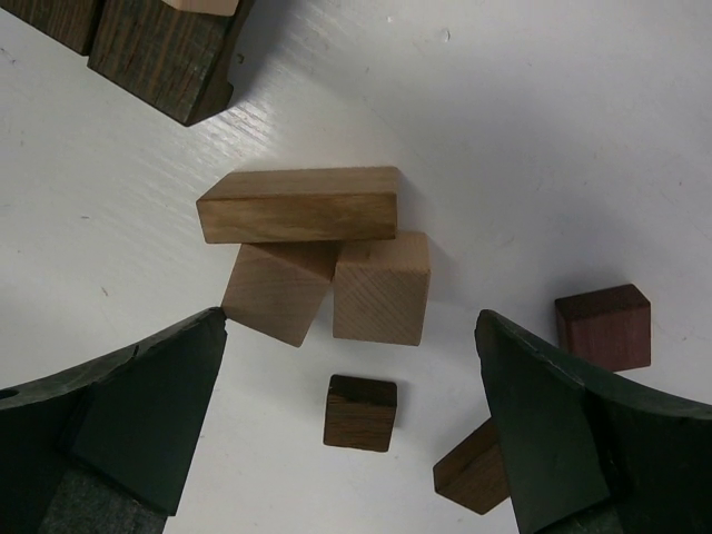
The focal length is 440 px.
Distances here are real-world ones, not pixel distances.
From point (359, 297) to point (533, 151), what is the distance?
7.5 centimetres

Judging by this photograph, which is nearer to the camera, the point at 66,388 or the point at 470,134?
the point at 66,388

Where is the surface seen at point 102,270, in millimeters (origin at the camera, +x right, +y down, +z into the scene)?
(-107, 3, 177)

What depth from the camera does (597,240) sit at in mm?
157

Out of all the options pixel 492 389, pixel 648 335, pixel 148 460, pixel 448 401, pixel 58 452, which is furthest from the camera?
pixel 448 401

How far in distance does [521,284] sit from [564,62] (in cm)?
7.7

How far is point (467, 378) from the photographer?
190 millimetres

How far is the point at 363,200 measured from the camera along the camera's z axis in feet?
0.413

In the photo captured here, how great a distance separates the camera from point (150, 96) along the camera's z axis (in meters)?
0.115

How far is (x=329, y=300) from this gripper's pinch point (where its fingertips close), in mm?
29

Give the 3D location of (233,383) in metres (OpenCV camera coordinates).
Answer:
(-0.061, 0.055, 0.201)

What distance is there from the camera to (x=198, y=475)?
235mm

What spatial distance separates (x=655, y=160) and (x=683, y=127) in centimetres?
1.2

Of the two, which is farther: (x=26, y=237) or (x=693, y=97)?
(x=26, y=237)

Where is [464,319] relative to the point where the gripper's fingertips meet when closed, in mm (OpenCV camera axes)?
(45, 4, 27)

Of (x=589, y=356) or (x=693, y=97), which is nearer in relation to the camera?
(x=693, y=97)

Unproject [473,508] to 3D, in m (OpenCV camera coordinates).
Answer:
(0.052, 0.118, 0.210)

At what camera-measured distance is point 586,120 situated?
13.8 centimetres

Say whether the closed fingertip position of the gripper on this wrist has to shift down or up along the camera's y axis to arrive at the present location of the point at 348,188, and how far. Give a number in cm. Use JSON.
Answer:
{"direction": "up", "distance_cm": 4.1}

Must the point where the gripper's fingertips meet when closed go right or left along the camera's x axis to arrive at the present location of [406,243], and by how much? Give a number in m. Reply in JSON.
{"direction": "right", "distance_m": 0.020}

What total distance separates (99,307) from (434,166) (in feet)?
0.496

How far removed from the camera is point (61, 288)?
183mm

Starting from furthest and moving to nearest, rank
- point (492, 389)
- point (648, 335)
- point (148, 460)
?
point (648, 335) → point (492, 389) → point (148, 460)

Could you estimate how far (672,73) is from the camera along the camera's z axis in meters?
0.130

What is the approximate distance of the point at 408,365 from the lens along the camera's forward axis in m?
0.189

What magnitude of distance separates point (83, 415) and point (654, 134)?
0.556ft

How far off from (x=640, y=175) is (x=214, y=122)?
14.4 cm
